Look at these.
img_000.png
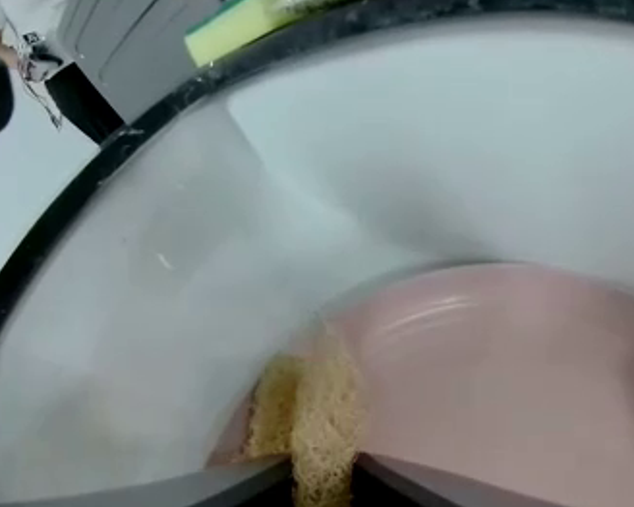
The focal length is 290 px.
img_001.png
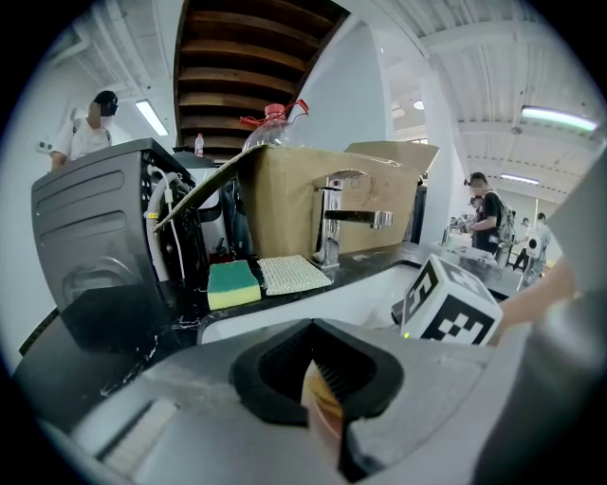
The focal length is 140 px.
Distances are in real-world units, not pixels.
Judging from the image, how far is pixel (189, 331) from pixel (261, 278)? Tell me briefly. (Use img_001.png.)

Close to 13.0 cm.

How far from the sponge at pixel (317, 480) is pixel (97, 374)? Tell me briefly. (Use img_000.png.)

I get 13.5 cm.

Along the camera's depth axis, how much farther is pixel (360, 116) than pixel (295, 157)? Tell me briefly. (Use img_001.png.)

Depth difference is 48.2 cm.

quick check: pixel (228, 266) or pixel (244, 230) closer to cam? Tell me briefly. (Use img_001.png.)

It looks like pixel (228, 266) is nearer.

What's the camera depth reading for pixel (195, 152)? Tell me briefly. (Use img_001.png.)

Roughly 86.4 cm from the viewpoint.

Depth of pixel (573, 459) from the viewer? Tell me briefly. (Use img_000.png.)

Depth: 8.6 cm.

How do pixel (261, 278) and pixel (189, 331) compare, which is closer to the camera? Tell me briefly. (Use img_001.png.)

Pixel (189, 331) is nearer.

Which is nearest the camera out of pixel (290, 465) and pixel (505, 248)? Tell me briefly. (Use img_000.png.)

I'd say pixel (290, 465).

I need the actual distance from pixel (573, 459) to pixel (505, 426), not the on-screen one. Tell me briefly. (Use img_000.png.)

3.9 cm

